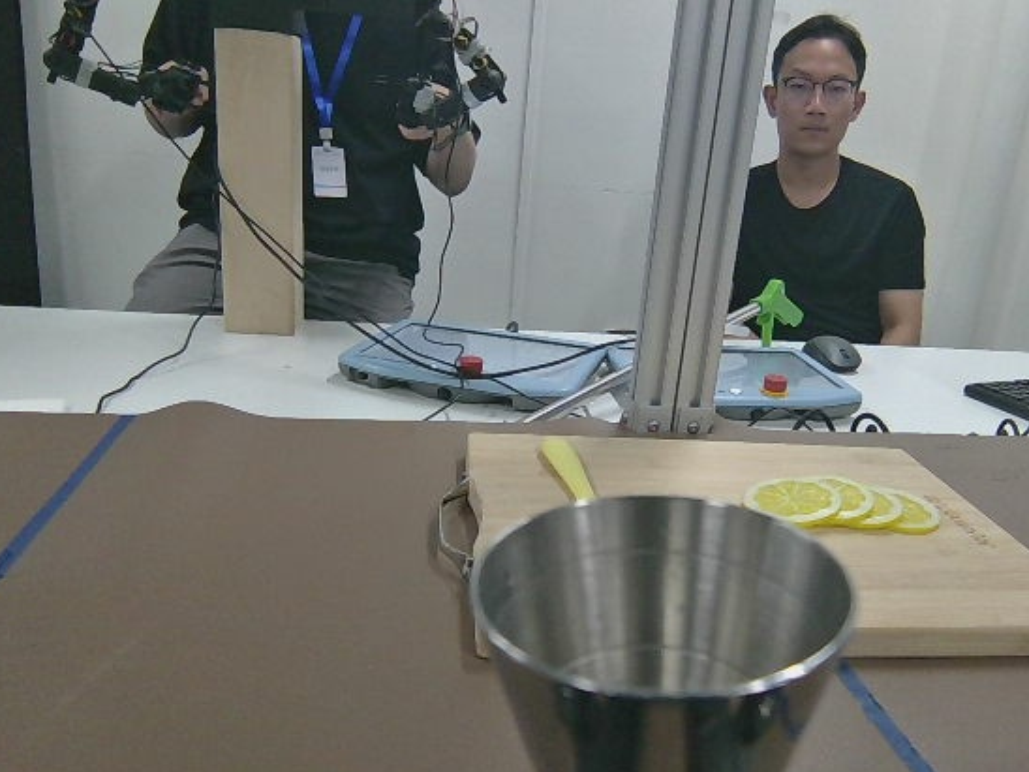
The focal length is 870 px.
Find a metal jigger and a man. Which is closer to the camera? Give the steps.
Metal jigger: at (667, 633), depth ~ 13.9 cm
Man: at (830, 224), depth ~ 176.4 cm
Depths: 13.9 < 176.4
Answer: metal jigger
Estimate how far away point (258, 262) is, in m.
1.174
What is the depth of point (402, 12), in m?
1.109
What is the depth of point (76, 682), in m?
0.357
